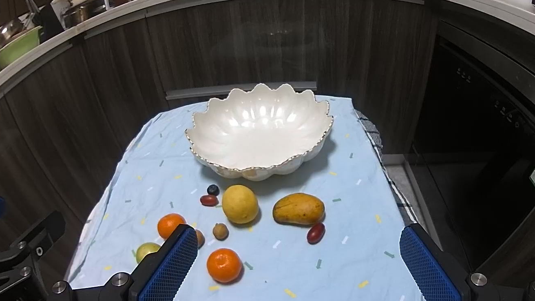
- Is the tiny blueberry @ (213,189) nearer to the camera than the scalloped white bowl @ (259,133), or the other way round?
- the tiny blueberry
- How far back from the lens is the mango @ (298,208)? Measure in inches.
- 14 in
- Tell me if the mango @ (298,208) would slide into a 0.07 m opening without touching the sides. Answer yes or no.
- yes
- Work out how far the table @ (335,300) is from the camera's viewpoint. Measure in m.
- 0.27 m
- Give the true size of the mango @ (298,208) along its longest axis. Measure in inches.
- 3 in
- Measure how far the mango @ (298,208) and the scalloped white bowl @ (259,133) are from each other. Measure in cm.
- 24 cm
